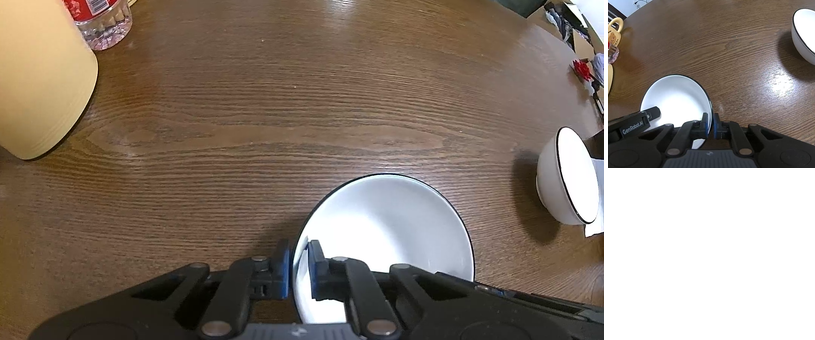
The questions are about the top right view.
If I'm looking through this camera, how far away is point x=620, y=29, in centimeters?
Measured from the camera, point x=620, y=29 is 34.1 centimeters away.
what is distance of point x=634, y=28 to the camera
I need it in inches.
The depth of point x=634, y=28 is 12.9 inches.
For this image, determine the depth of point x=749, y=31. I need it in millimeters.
Along the camera's viewing axis, point x=749, y=31 is 219 millimeters out.
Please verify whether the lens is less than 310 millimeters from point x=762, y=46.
Yes.
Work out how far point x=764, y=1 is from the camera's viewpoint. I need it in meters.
The depth of point x=764, y=1 is 0.234 meters.
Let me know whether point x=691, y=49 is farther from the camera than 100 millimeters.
Yes.
